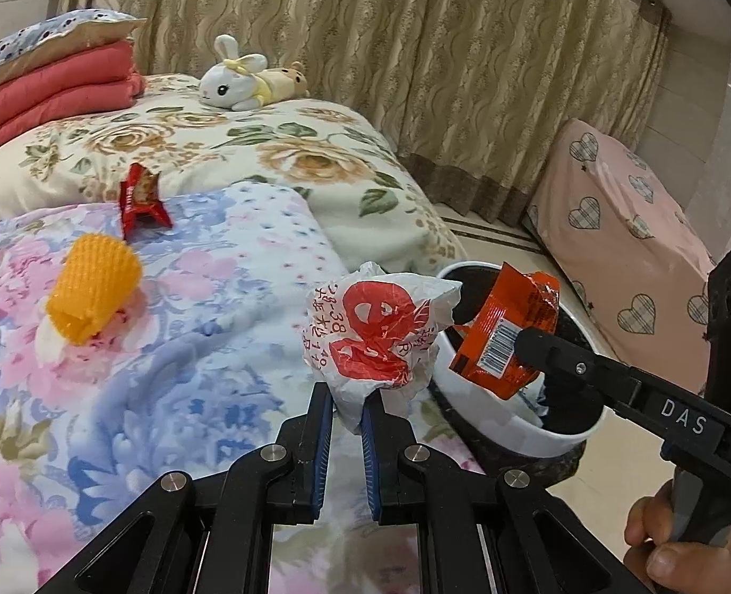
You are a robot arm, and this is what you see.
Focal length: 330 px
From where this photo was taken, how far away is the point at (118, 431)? I'd say 5.6 inches.
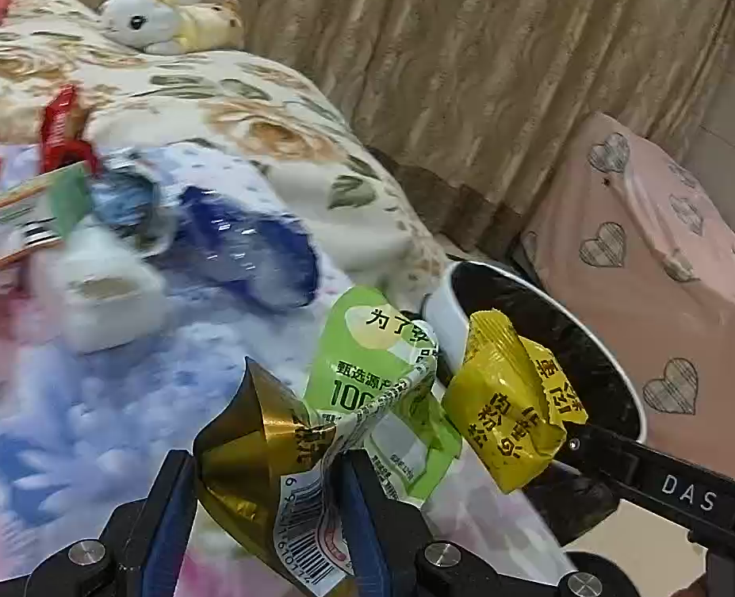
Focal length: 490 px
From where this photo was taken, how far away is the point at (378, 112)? I'd say 66.1 inches.
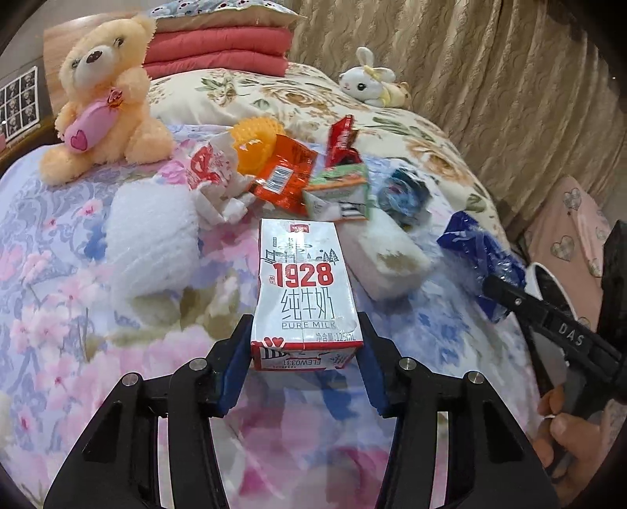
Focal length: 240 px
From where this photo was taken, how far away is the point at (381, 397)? I'd say 2.6 inches.
